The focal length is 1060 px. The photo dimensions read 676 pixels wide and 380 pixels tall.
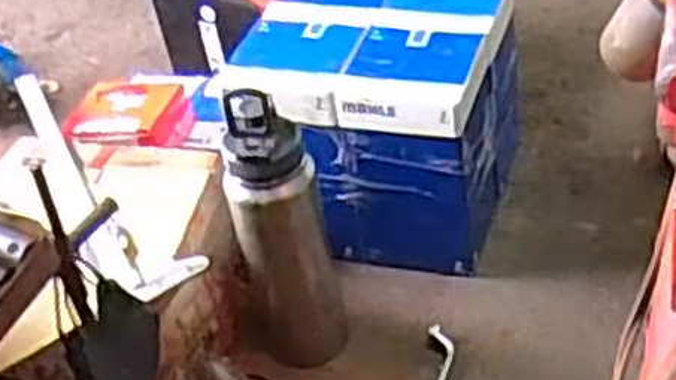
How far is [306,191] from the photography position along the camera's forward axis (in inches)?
35.47

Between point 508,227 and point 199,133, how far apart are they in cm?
35.2

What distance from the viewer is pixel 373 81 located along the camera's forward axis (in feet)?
3.185

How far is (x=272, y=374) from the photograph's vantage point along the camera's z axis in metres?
0.997

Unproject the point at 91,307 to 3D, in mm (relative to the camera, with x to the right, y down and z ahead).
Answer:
(-170, 82, 746)

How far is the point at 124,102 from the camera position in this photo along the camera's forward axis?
3.655 feet

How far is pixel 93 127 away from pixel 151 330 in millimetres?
331

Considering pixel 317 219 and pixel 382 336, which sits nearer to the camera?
pixel 317 219

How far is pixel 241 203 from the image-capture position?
90.8 cm

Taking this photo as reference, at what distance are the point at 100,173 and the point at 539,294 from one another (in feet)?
1.426

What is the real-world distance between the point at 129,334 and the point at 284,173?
18.9cm

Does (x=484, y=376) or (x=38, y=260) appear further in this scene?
(x=484, y=376)

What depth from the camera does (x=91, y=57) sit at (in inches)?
59.19

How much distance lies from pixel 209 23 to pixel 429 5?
0.319 metres

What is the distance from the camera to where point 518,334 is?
3.242 ft

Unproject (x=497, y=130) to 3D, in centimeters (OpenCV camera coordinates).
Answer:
(16.7, -6.2, 109.5)

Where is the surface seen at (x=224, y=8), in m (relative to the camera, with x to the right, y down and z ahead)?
(-0.131, -0.212, 1.252)

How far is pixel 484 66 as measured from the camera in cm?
100.2

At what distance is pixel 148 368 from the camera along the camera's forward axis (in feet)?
2.667

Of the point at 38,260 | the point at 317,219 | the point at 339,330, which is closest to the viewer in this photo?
the point at 38,260

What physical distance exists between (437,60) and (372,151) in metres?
0.105

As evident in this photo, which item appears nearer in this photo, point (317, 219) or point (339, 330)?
point (317, 219)

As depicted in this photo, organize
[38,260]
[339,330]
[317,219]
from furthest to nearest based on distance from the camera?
[339,330] → [317,219] → [38,260]
